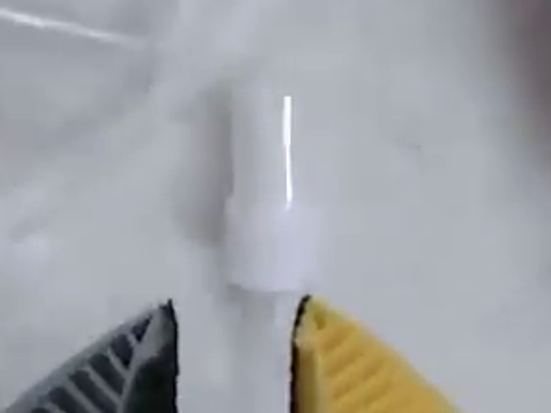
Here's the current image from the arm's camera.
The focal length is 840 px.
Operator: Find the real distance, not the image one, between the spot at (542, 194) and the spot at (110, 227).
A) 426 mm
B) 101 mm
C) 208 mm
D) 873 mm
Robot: B)
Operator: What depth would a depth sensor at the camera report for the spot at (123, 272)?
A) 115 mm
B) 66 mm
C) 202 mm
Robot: C)
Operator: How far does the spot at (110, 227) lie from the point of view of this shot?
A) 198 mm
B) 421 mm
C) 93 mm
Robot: A)
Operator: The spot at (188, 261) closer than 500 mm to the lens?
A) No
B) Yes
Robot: B)
